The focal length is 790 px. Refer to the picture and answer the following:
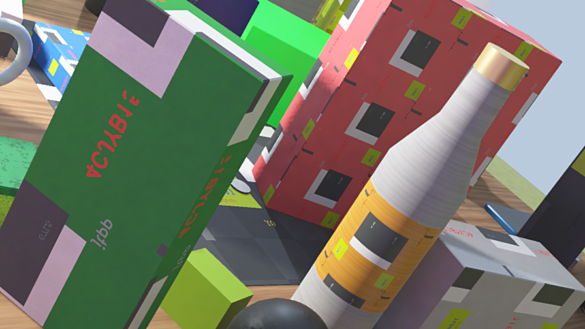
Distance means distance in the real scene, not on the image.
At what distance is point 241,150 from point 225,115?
0.031 m

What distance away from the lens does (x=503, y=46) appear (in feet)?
2.175

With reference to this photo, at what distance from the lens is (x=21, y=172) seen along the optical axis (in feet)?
1.567

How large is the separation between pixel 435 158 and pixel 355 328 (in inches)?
5.21

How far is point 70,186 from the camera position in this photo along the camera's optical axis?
399mm

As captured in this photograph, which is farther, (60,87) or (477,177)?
(477,177)

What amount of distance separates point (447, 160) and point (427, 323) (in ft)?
0.423

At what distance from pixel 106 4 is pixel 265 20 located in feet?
1.652

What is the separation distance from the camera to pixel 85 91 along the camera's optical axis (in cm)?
38.5

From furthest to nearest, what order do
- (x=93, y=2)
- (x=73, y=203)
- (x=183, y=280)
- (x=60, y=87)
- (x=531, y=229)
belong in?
(x=93, y=2) > (x=531, y=229) > (x=60, y=87) > (x=183, y=280) > (x=73, y=203)

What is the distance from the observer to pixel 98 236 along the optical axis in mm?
398

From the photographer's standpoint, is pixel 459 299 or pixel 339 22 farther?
pixel 339 22

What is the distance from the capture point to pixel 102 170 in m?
0.390

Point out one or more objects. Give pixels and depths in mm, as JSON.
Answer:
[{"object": "bottle", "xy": [408, 201], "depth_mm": 505}, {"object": "block", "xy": [205, 294], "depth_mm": 473}, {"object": "box", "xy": [385, 99], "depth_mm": 661}, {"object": "coin", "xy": [240, 187], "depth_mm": 693}]

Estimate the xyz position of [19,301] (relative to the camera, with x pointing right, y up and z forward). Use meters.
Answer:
(-0.147, -0.074, 0.425)

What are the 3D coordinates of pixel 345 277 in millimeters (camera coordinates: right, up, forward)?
(36, -76, 530)

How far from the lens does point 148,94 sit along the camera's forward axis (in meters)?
0.373

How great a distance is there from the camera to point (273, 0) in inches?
54.64
